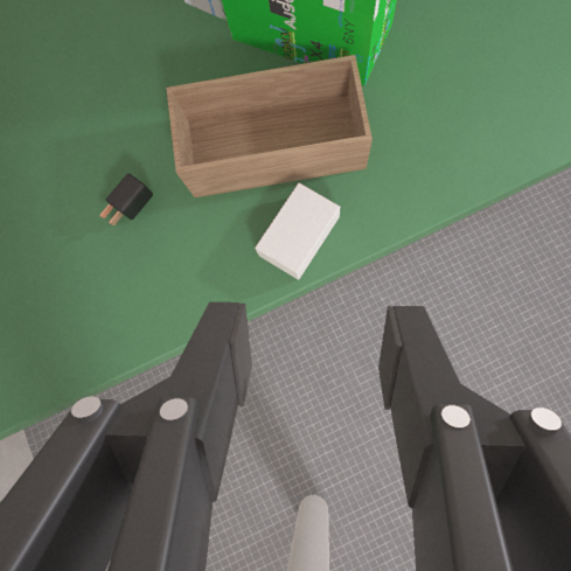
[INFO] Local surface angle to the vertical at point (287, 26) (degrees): 0
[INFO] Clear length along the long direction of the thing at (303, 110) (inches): 6.9
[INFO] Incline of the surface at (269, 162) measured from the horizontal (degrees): 89
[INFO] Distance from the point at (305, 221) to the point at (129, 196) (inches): 7.1
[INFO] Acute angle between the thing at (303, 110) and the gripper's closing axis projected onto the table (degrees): 10
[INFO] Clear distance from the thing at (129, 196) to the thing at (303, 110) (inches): 1.7
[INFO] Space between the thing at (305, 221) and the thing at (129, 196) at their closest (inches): 5.2
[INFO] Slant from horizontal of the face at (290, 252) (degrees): 0
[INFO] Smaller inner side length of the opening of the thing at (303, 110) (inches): 3.1
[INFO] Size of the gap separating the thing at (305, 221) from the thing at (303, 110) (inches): 0.7
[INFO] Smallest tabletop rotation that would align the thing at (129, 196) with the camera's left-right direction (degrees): 53
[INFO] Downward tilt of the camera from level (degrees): 76
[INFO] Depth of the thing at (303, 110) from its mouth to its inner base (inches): 2.0
